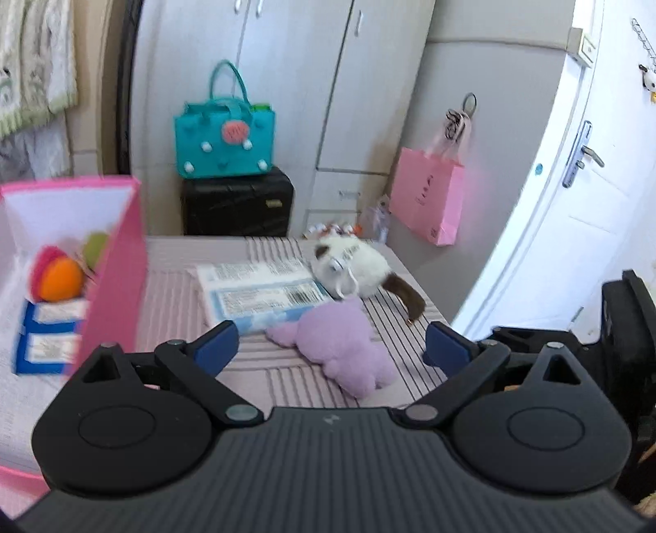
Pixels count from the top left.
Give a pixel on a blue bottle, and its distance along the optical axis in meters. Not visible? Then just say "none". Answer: none
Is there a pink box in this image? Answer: yep
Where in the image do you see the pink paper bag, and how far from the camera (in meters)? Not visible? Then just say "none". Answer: (427, 201), 0.955 metres
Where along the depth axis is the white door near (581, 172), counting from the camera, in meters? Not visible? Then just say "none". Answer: 0.675 metres
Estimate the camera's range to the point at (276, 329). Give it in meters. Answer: 0.275 metres
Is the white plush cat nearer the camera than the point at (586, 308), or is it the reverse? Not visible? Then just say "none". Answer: the white plush cat
